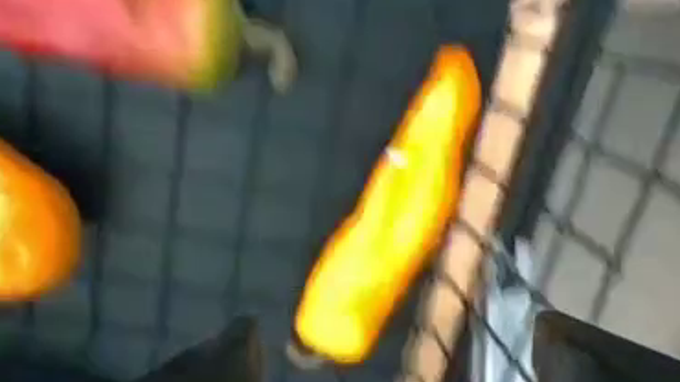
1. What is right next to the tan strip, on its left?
A yellow-orange pepper
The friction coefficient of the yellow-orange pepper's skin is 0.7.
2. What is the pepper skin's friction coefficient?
The friction coefficient of the pepper's skin is 0.7.
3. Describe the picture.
A blurry close-up shows a yellow-orange pepper, a reddish one with a green end and part of a rounded orange item over a dark surface with grid lines, beside a tan strip.
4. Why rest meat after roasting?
Resting helps the meat keep more of its juices when it is cut.
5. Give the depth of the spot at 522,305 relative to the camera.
10.2 in
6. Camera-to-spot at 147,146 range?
9.3 in
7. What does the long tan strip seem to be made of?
Possibly wood
